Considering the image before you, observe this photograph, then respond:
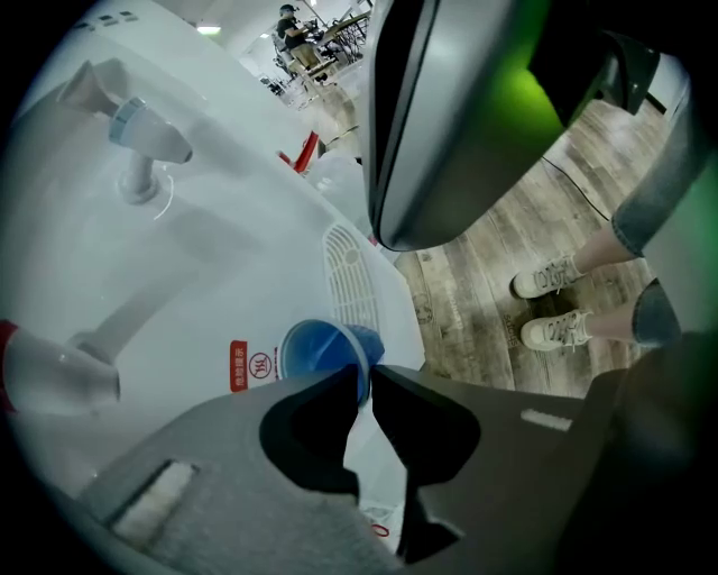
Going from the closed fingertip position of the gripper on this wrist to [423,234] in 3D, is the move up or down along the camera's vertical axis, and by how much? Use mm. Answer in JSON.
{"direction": "up", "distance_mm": 69}

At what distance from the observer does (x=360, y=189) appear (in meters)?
0.40

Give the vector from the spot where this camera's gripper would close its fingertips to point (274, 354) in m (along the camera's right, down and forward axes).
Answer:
(-0.077, 0.002, 0.009)

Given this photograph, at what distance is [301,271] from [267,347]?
85mm

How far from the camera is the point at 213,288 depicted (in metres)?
0.09

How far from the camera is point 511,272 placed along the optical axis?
47.1 cm

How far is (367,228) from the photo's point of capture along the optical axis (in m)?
0.45

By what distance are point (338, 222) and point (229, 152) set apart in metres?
0.16

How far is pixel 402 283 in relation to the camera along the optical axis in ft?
1.81

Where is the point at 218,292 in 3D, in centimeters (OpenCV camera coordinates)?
(-9.7, 0.6, 9.5)

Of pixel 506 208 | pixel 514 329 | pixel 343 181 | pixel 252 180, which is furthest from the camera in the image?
pixel 506 208

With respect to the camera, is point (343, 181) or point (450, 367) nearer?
point (343, 181)

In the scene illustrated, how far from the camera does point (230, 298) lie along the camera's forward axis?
102mm

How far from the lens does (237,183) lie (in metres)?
0.12

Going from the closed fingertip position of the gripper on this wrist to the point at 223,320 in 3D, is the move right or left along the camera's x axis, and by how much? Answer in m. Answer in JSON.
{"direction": "left", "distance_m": 0.100}

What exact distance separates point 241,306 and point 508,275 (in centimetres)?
69.6

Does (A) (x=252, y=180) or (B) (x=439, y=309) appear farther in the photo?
(B) (x=439, y=309)

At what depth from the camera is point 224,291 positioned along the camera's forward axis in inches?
3.91

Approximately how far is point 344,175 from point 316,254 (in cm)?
27.1

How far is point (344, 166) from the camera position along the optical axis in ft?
1.18

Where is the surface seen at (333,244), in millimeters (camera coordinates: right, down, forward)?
(-38, -54, 223)

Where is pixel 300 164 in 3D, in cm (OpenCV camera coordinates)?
(-10.6, -20.5, 24.6)

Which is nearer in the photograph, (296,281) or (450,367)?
(296,281)

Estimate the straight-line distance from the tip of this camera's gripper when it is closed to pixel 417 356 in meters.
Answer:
0.43

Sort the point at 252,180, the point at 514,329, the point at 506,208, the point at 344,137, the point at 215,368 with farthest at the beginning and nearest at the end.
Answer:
the point at 344,137 → the point at 506,208 → the point at 514,329 → the point at 252,180 → the point at 215,368

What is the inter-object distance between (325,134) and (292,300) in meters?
1.73

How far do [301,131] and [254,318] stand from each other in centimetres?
121.6
